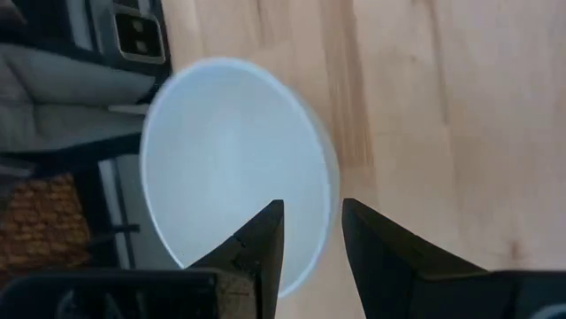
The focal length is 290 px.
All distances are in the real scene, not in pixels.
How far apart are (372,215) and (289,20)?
0.179m

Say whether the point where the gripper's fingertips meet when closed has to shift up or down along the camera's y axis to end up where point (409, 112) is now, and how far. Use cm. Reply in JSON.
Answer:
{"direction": "up", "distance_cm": 5.0}

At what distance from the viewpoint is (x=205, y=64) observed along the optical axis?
0.560ft

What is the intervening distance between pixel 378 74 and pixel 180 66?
0.646 feet

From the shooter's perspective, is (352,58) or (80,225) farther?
(80,225)

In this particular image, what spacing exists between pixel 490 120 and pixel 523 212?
0.054m

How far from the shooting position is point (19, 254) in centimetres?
143.2

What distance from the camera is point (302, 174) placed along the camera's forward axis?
0.221m

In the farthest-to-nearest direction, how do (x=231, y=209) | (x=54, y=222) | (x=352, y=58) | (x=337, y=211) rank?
(x=54, y=222) > (x=231, y=209) > (x=337, y=211) > (x=352, y=58)

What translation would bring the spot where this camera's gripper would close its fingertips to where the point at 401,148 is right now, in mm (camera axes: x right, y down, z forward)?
(67, -28, 76)

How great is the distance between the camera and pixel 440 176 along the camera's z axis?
0.175m

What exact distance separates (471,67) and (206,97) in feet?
0.546

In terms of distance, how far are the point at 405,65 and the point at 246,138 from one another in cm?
13.3

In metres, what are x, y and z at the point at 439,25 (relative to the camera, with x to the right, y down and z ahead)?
(0.092, -0.080, 0.165)

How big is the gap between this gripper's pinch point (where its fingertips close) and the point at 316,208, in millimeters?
107

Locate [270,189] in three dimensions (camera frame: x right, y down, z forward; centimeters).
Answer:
(-1.1, 2.3, 24.3)

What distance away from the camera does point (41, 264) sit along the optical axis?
1479 millimetres

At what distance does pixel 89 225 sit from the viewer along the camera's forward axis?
1646 mm

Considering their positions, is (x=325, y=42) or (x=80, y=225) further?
(x=80, y=225)

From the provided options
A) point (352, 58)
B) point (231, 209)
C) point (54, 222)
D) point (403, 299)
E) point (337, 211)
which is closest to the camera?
point (403, 299)

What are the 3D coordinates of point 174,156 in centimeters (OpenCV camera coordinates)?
(-8.3, -0.5, 21.8)

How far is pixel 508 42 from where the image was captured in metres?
0.150

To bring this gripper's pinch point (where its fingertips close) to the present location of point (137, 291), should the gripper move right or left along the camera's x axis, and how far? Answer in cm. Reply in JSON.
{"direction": "left", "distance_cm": 2.9}

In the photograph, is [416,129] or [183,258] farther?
[183,258]

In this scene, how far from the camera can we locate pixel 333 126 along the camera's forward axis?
0.208 m

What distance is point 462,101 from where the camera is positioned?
164 mm

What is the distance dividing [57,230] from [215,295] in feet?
6.544
